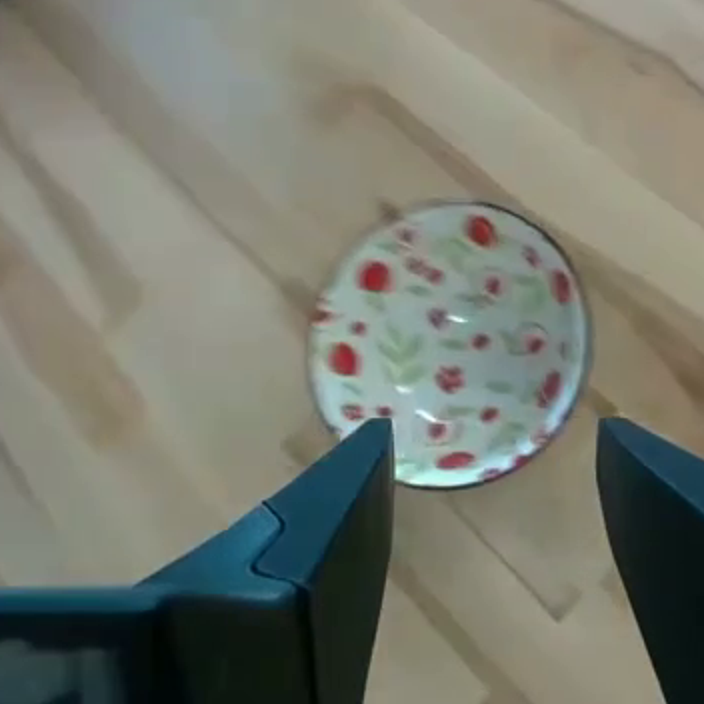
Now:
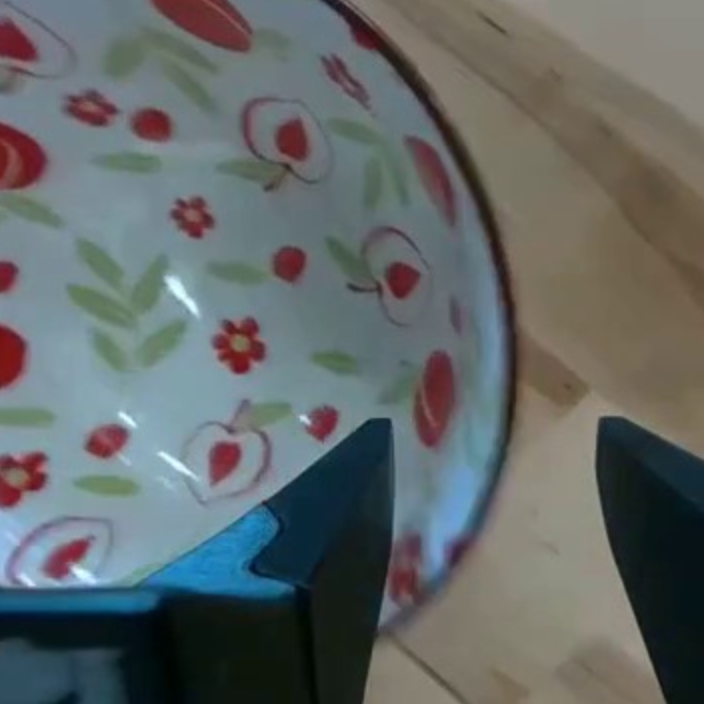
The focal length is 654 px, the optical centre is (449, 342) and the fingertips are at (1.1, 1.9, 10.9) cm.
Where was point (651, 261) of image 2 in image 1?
[647, 351]
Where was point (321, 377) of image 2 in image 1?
[489, 394]
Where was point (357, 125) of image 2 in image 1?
[521, 279]
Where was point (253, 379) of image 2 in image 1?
[453, 395]
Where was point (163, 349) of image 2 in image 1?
[411, 377]
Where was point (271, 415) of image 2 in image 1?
[462, 412]
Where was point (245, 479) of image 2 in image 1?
[447, 438]
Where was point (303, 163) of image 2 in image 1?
[495, 295]
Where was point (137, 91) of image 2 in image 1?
[434, 261]
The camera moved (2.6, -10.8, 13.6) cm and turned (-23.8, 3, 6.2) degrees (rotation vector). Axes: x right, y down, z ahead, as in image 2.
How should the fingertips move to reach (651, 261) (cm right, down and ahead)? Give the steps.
In image 1: (647, 351)
Lens distortion: small
Corrected for the turn = (647, 351) rotated by (23.8, -3, -6.2) degrees = (610, 44)
Parallax in y = 44 − 261 = -217 px
Pixels from centre = 44 − 342 = -298 px
Depth = (focal length × move down − pixels from centre × move ahead) ÷ parallax = (654 × (-10.8) − (-298) × 13.6) ÷ (-217) = (-7063.2 − (-4052.8)) ÷ (-217) = -3010.4 ÷ (-217) = 13.9 cm
Right of the camera = (x − centre x) × depth ÷ focal length = (651 − 449) × 13.9 ÷ 654 = 4.3 cm
Down from the camera = (y − centre y) × depth ÷ focal length = (261 − 342) × 13.9 ÷ 654 = -1.7 cm
Offset = (right, down, depth) − fingertips = (4.3, -1.7, 13.9) − (1.1, 1.9, 10.9) = (3.2, -3.6, 3.0) cm
Would closing now pinch that exact spot? no
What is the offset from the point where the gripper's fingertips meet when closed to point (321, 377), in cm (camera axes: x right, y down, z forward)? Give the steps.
In image 1: (489, 394)
Lens distortion: small
Corrected for the turn = (489, 394) rotated by (23.8, -3, -6.2) degrees = (446, 111)
Parallax in y = 111 − 377 = -266 px
Pixels from centre = 111 − 342 = -231 px
Depth = (focal length × move down − pixels from centre × move ahead) ÷ parallax = (654 × (-10.8) − (-231) × 13.6) ÷ (-266) = (-7063.2 − (-3141.6)) ÷ (-266) = -3921.6 ÷ (-266) = 14.7 cm
Right of the camera = (x − centre x) × depth ÷ focal length = (321 − 449) × 14.7 ÷ 654 = -2.9 cm
Down from the camera = (y − centre y) × depth ÷ focal length = (377 − 342) × 14.7 ÷ 654 = 0.8 cm
Offset = (right, down, depth) − fingertips = (-2.9, 0.8, 14.7) − (1.1, 1.9, 10.9) = (-4.0, -1.1, 3.8) cm
Would closing now pinch that exact spot? no
